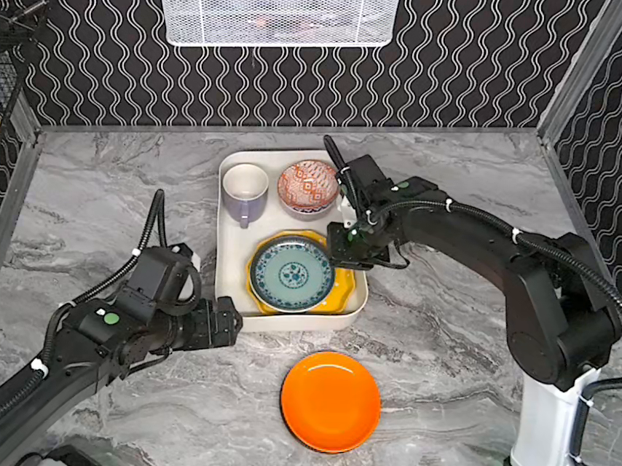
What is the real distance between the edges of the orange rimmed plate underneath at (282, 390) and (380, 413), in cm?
15.1
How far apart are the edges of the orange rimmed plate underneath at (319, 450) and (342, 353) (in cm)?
14.8
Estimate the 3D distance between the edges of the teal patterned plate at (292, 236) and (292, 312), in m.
0.144
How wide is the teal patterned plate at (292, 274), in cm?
14.7
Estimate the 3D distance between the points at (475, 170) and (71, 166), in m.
0.869
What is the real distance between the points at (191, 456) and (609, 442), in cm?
62.9
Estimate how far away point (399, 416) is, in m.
0.848
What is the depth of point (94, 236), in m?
1.042
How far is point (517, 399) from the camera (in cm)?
86.1
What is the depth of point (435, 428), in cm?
83.7
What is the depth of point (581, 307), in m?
0.544
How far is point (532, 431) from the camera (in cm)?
61.8
